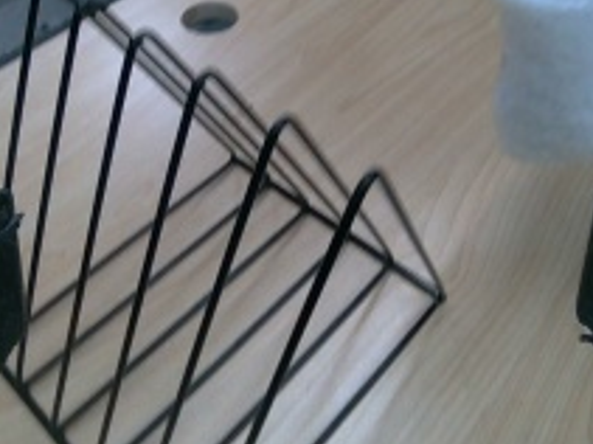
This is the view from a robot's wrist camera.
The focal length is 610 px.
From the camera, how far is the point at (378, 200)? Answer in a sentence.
Seen from the camera, the point at (378, 200) lies at a depth of 38.9 centimeters.

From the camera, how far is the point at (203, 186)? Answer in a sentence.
Seen from the camera, the point at (203, 186) lies at a depth of 38.8 centimeters.

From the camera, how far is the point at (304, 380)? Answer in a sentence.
Seen from the camera, the point at (304, 380) lies at a depth of 31.5 centimeters.

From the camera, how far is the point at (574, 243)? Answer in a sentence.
Seen from the camera, the point at (574, 243) lies at a depth of 37.3 centimeters.

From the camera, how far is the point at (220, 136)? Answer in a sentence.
Seen from the camera, the point at (220, 136) lies at a depth of 41.6 centimeters.

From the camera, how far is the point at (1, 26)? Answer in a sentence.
Seen from the camera, the point at (1, 26) lies at a depth of 145.7 centimeters.

